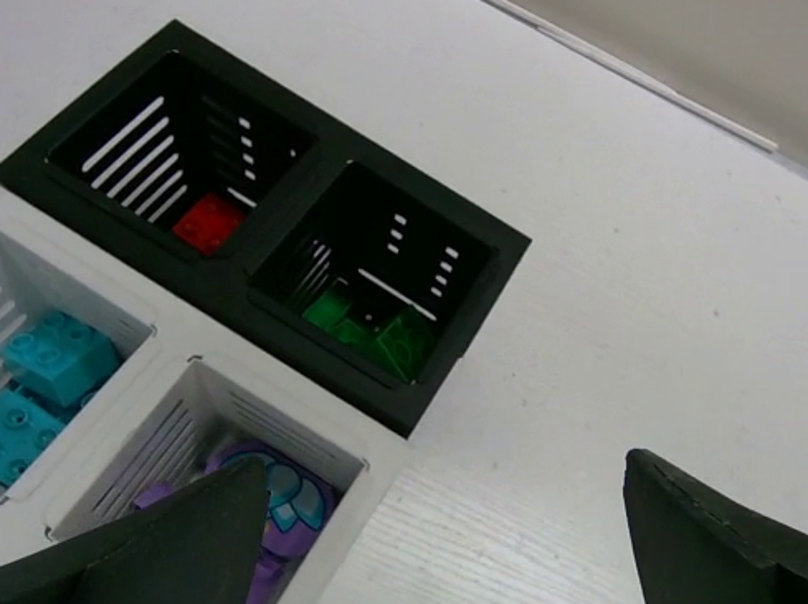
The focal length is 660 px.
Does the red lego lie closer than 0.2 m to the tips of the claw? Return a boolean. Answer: False
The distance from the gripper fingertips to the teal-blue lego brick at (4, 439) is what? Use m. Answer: 0.225 m.
